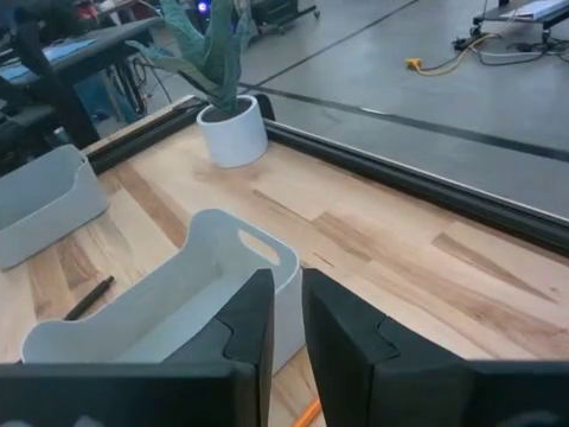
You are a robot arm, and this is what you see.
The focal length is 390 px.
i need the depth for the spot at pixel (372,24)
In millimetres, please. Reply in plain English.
Relative to the camera, the spot at pixel (372,24) sits at a depth of 4197 millimetres.
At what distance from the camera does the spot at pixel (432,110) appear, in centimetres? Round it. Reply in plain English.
Relative to the camera, the spot at pixel (432,110) sits at a depth of 246 centimetres.
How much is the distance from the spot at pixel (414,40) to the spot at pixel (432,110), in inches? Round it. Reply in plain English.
The direct distance between the spot at pixel (414,40) and the spot at pixel (432,110) works out to 55 inches.
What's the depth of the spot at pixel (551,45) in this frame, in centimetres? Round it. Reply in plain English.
The distance between the lens and the spot at pixel (551,45) is 271 centimetres.
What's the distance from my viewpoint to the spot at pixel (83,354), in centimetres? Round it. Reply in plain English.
Along the camera's viewing axis, the spot at pixel (83,354) is 31 centimetres out.
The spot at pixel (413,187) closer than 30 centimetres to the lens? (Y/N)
N
